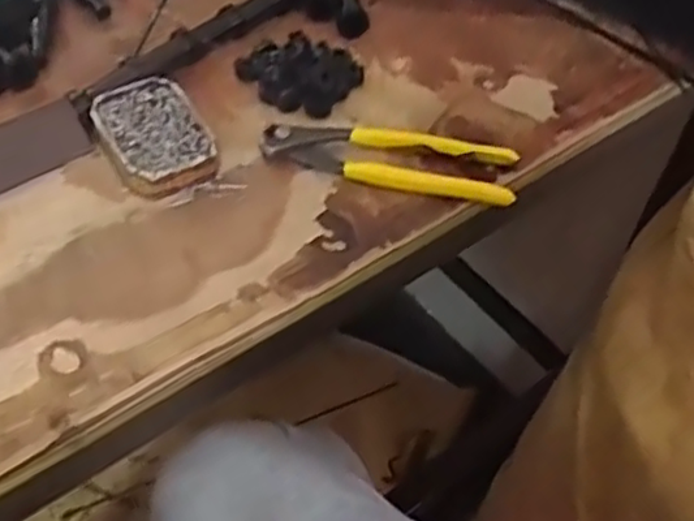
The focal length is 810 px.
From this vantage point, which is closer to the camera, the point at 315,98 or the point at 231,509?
the point at 231,509

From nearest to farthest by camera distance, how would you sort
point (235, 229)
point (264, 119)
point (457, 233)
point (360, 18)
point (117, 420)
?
point (117, 420) < point (235, 229) < point (264, 119) < point (360, 18) < point (457, 233)

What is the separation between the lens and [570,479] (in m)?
0.742

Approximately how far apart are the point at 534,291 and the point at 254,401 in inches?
16.70

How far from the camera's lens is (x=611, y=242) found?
86.2 cm

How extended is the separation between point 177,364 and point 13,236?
5.33 inches

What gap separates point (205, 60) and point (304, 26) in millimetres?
80

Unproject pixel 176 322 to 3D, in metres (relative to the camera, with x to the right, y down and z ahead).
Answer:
(-0.093, 0.034, 0.442)

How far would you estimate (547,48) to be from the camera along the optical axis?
23.50 inches

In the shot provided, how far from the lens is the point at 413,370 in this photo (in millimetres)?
1158

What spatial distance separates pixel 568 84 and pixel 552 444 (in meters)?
0.366

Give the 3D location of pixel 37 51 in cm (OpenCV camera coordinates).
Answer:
(-21.6, -14.6, 56.4)

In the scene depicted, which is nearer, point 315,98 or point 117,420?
point 117,420

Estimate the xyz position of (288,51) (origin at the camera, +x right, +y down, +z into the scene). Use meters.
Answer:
(-0.040, -0.142, 0.548)

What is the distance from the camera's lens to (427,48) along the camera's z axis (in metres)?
0.612

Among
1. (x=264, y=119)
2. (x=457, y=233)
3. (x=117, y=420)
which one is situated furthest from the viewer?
(x=457, y=233)

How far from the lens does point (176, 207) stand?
0.493 m

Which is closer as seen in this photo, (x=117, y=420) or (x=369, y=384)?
(x=117, y=420)

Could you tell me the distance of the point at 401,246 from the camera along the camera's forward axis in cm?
48.5

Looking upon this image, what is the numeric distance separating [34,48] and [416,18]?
0.283 m

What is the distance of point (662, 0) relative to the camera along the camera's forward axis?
0.636m

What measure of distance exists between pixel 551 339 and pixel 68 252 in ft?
2.480

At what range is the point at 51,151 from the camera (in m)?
0.511
